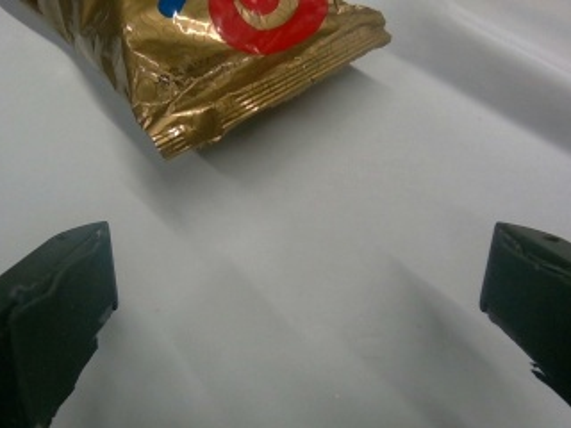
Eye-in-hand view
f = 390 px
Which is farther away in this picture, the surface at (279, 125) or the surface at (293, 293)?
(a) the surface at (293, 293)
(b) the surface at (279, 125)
b
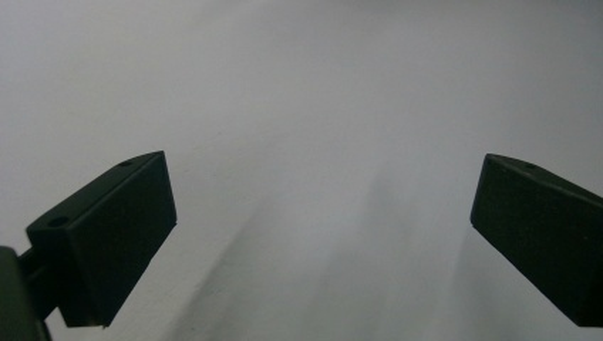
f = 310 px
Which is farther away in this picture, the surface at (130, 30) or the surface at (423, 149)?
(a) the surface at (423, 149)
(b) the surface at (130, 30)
b
